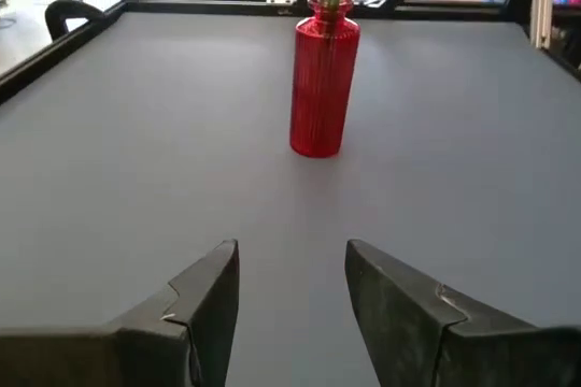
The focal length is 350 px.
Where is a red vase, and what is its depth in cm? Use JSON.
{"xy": [327, 33], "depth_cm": 26.4}
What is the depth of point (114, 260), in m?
0.251
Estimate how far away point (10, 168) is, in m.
0.331
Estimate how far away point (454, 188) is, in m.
0.304
